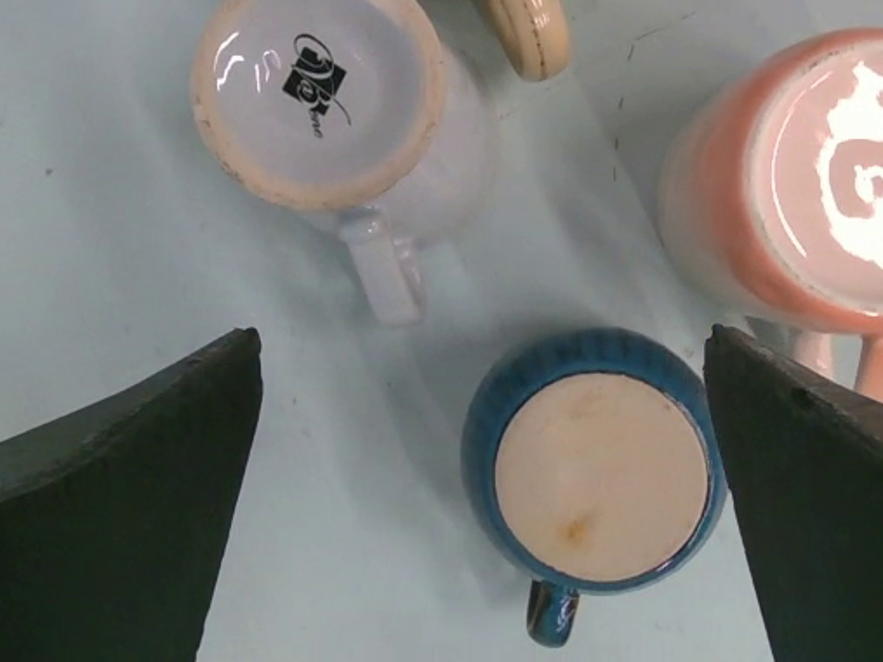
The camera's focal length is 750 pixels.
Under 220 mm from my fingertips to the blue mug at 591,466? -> yep
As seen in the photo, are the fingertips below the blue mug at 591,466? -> nope
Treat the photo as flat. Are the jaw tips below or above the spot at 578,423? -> above
